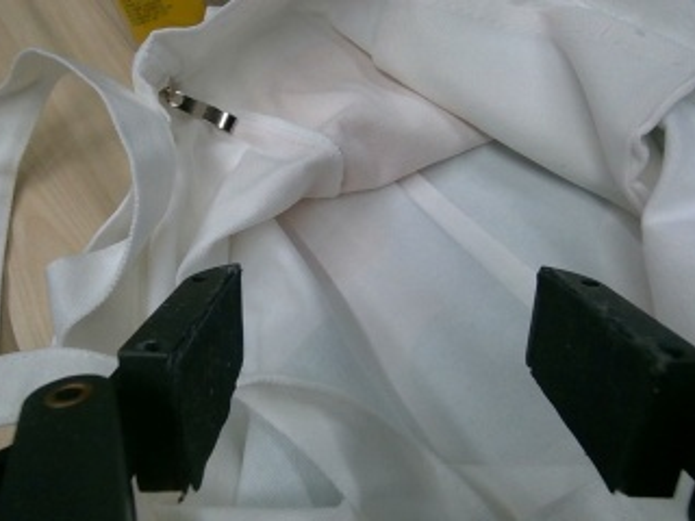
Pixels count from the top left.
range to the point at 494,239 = 21 centimeters
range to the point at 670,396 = 7 centimeters
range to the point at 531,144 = 21 centimeters
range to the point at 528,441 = 17 centimeters
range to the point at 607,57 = 18 centimeters
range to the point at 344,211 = 22 centimeters
